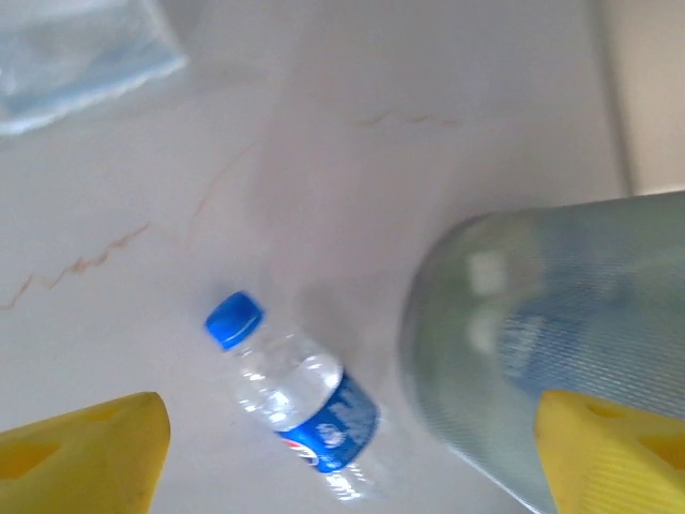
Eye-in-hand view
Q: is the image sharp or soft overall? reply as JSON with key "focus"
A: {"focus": "soft"}
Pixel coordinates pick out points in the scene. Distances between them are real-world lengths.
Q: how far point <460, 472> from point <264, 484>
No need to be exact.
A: Approximately 0.18 meters.
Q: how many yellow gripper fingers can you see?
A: two
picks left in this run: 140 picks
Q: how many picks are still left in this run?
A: There are 140 picks left in this run.
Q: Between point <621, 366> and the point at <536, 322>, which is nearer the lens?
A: Point <621, 366>.
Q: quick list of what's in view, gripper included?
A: clear bottle with blue cap and label, greenish see-through item, clear plastic item, yellow gripper fingers
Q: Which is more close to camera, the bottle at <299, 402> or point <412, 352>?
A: The bottle at <299, 402>.
